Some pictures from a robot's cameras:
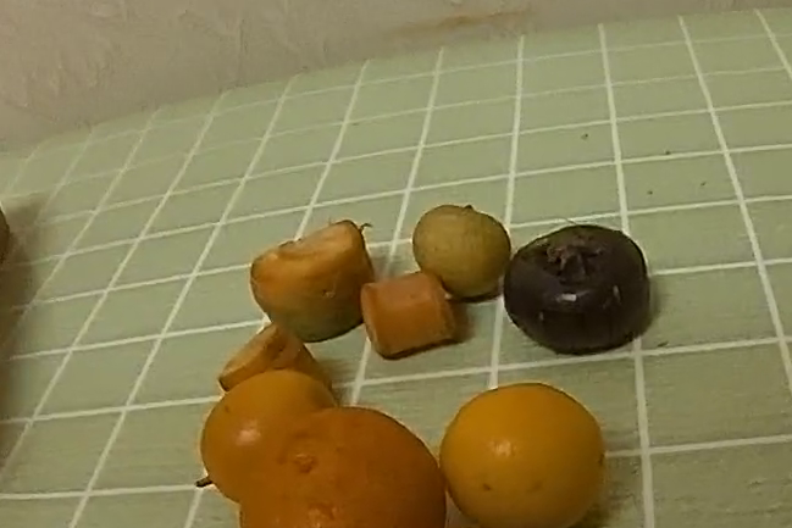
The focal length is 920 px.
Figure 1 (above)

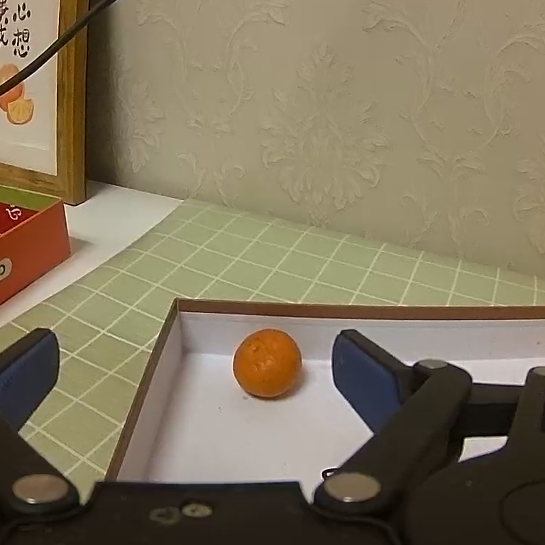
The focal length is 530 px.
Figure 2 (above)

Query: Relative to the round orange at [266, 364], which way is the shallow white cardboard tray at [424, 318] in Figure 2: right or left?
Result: right
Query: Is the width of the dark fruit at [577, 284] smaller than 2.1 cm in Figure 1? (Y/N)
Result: N
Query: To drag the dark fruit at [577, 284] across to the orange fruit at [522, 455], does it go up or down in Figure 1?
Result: down
